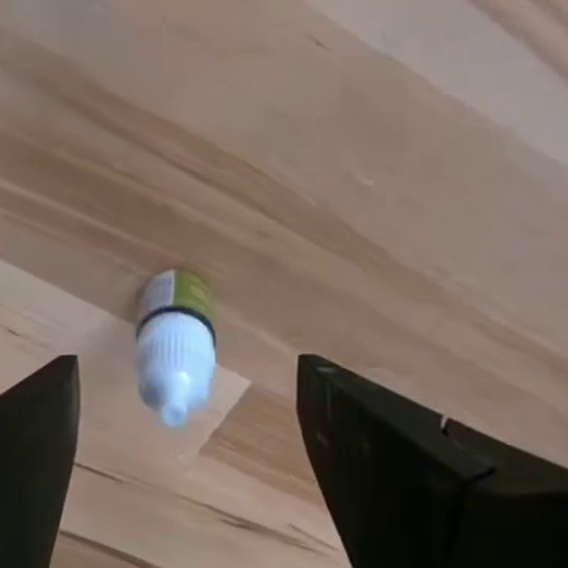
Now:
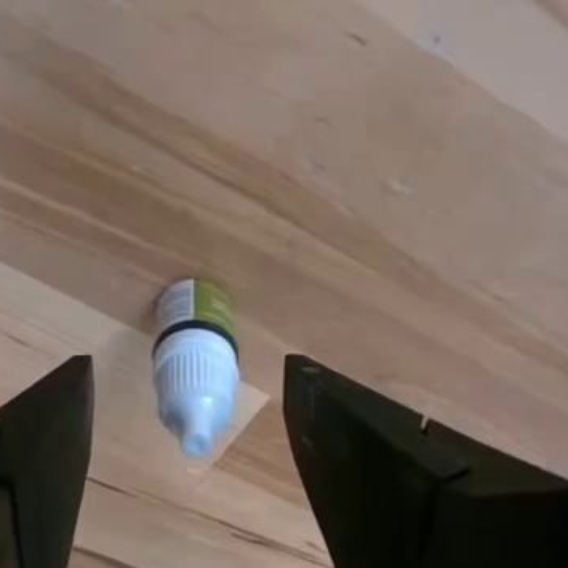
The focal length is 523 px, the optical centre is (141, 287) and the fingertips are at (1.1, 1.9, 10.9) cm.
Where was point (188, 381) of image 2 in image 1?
[166, 363]
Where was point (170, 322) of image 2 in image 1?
[151, 308]
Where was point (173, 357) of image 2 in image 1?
[153, 340]
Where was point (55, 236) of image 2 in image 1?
[45, 230]
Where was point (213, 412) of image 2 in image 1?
[190, 393]
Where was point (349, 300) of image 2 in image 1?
[320, 286]
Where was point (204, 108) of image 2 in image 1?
[180, 108]
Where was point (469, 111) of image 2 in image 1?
[422, 107]
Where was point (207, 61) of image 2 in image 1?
[181, 64]
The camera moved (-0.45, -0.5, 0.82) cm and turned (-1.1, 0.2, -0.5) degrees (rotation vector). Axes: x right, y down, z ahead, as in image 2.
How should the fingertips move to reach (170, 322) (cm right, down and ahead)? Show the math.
In image 1: (151, 308)
Lens distortion: small
Corrected for the turn = (151, 308) rotated by (1.1, -0.2, 0.5) degrees = (149, 298)
Shift in y = 298 - 322 = -24 px
Pixels from centre = 298 - 287 = 11 px
Depth = (focal length * move down - pixels from centre * move ahead) / shift = (523 * (-0.5) - 11 * 0.82) / (-24) = (-261.5 - 9.02) / (-24) = -270.52 / (-24) = 11.3 cm
Right of the camera = (x - centre x) * depth / focal length = (170 - 141) * 11.3 / 523 = 0.6 cm
Down from the camera = (y - centre y) * depth / focal length = (322 - 287) * 11.3 / 523 = 0.8 cm
Offset = (right, down, depth) - fingertips = (0.6, 0.8, 11.3) - (1.1, 1.9, 10.9) = (-0.5, -1.1, 0.4) cm
Between the fingers? maybe
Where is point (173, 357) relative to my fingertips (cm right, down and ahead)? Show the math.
In image 1: (153, 340)
Lens distortion: small
Corrected for the turn = (153, 340) rotated by (1.1, -0.2, 0.5) degrees = (151, 330)
Shift in y = 330 - 357 = -27 px
Pixels from centre = 330 - 287 = 43 px
Depth = (focal length * move down - pixels from centre * move ahead) / shift = (523 * (-0.5) - 43 * 0.82) / (-27) = (-261.5 - 35.26) / (-27) = -296.76 / (-27) = 11.0 cm
Right of the camera = (x - centre x) * depth / focal length = (173 - 141) * 11.0 / 523 = 0.7 cm
Down from the camera = (y - centre y) * depth / focal length = (357 - 287) * 11.0 / 523 = 1.5 cm
Offset = (right, down, depth) - fingertips = (0.7, 1.5, 11.0) - (1.1, 1.9, 10.9) = (-0.4, -0.4, 0.1) cm
Between the fingers? yes
